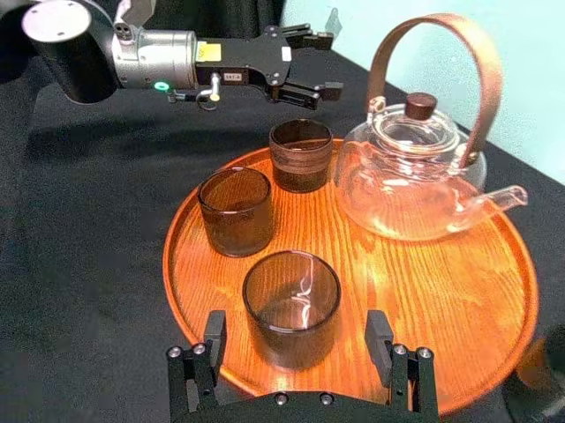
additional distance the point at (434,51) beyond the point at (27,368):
0.27 m
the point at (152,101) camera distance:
0.61 m
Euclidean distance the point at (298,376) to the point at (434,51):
0.51 m
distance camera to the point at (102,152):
0.49 m
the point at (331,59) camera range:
0.75 m
